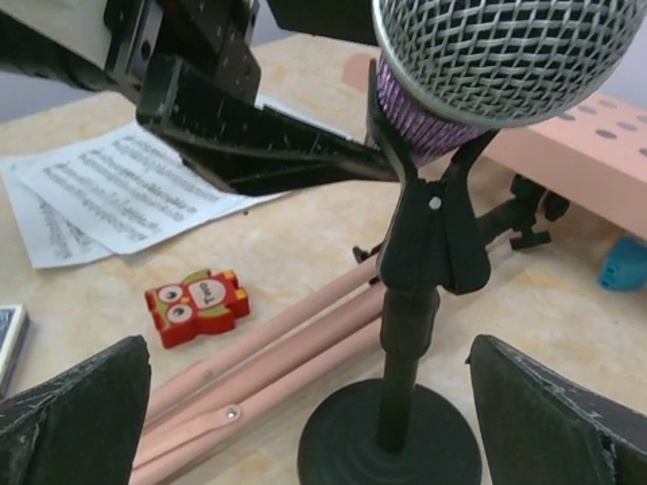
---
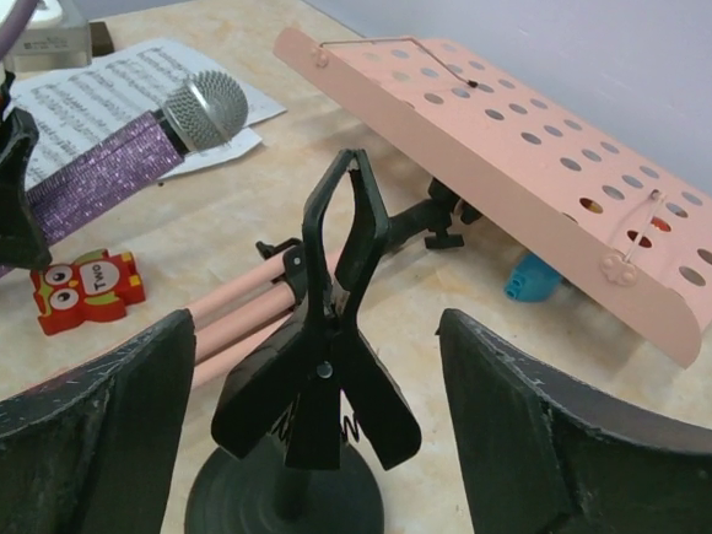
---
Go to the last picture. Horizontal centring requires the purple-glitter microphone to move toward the right.
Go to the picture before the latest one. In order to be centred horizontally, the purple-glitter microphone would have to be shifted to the left.
